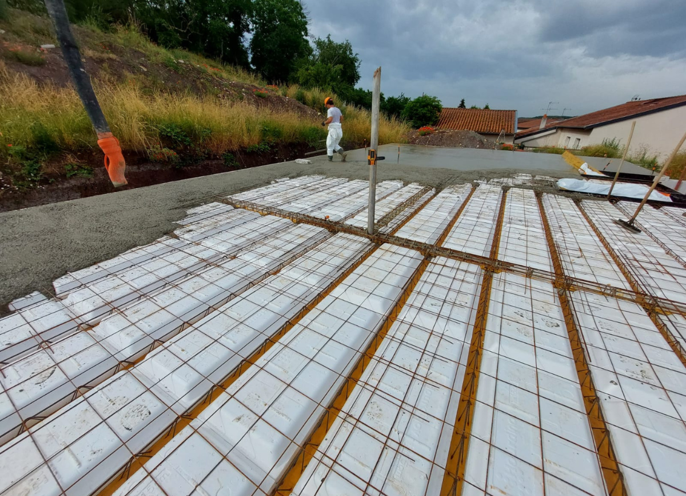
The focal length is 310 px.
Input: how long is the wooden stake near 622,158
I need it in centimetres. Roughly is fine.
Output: 119 centimetres
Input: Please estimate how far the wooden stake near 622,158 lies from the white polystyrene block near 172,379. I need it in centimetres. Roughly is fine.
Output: 579 centimetres
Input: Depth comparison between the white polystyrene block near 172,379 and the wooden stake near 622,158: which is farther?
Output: The wooden stake
